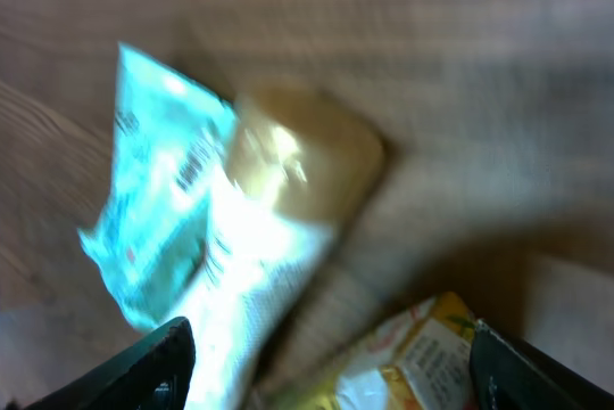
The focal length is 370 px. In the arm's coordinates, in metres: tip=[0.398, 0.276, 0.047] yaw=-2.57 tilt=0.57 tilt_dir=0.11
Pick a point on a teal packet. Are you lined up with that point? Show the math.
Teal packet: at (142, 244)
Where the gripper would land: (403, 270)
Error right in the picture ≈ -0.117 m
Error up in the picture ≈ 0.001 m
Picture right, in the arm's axes = (cos(yaw), sin(yaw)) = (cos(-2.57), sin(-2.57)) = (-0.841, -0.541)
Picture up, in the arm's axes = (-sin(yaw), cos(yaw)) = (0.541, -0.841)
Move = error right × picture right + error up × picture up = -0.117 × (-0.841, -0.541) + 0.001 × (0.541, -0.841) = (0.099, 0.062) m
New position = tip + move = (0.398, 0.276) + (0.099, 0.062) = (0.497, 0.338) m
Length of the move = √(0.099² + 0.062²) = 0.117 m
Lined up (within 0.02 m)? 0.117 ≥ 0.02, so no
